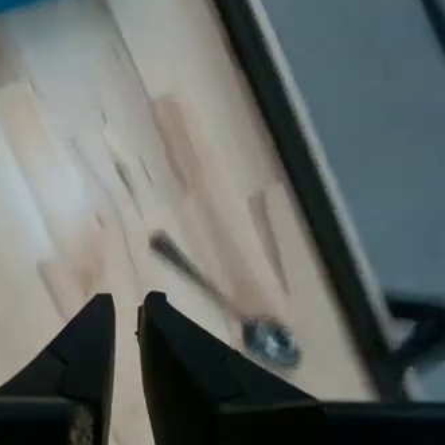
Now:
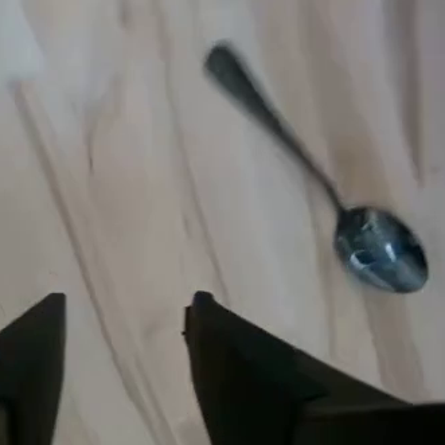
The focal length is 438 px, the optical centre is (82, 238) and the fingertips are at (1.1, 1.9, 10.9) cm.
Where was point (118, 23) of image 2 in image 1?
[98, 224]
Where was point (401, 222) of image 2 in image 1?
[280, 326]
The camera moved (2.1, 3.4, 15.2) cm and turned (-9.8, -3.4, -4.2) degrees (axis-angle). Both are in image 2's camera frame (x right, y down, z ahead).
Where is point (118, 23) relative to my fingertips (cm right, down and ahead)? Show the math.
Match in image 1: (98, 224)
Lens distortion: small
Without the rotation = (98, 224) rotated by (9.8, 3.4, 4.2) degrees = (129, 150)
Parallax in y = 150 - 23 = 127 px
Pixels from centre = 150 - 238 = -88 px
Depth = (focal length * move down - pixels from centre * move ahead) / parallax = (438 * 3.4 - (-88) * 15.2) / 127 = (1489.2 - (-1337.6)) / 127 = 2826.8 / 127 = 22.3 cm
Right of the camera: about 1.9 cm
Down from the camera: about -11.1 cm
Offset = (right, down, depth) - fingertips = (1.9, -11.1, 22.3) - (1.1, 1.9, 10.9) = (0.8, -13.0, 11.4) cm
Would the fingertips close on that exact spot? no
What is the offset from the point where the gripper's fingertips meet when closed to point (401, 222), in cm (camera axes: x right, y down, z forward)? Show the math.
Match in image 1: (280, 326)
Lens distortion: small
Without the rotation = (280, 326) rotated by (9.8, 3.4, 4.2) degrees = (303, 267)
Parallax in x = 303 - 401 = -98 px
Pixels from centre = 303 - 82 = 221 px
Depth = (focal length * move right - pixels from centre * move ahead) / parallax = (438 * 2.1 - 221 * 15.2) / (-98) = (919.8 - 3359.2) / (-98) = -2439.4 / (-98) = 24.9 cm
Right of the camera: about 18.4 cm
Down from the camera: about -1.0 cm
Offset = (right, down, depth) - fingertips = (18.4, -1.0, 24.9) - (1.1, 1.9, 10.9) = (17.3, -2.9, 14.0) cm
Would the fingertips close on that exact spot? no
